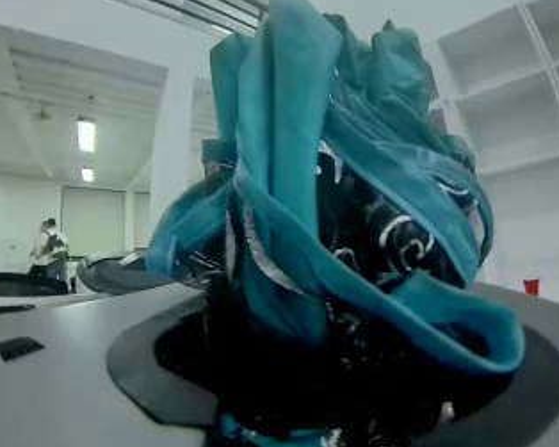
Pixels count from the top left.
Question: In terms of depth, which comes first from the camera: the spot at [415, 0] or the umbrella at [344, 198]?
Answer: The umbrella at [344, 198]

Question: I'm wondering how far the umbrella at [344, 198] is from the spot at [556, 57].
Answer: 148.5 cm

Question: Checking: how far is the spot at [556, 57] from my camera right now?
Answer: 65.3 cm

